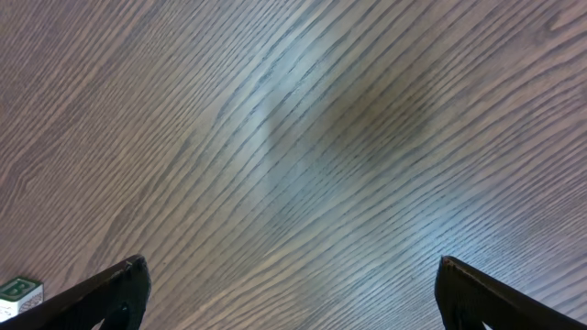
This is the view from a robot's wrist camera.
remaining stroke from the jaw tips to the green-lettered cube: 5.7 inches
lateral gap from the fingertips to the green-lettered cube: left by 10.7 inches
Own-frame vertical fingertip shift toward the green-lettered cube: down
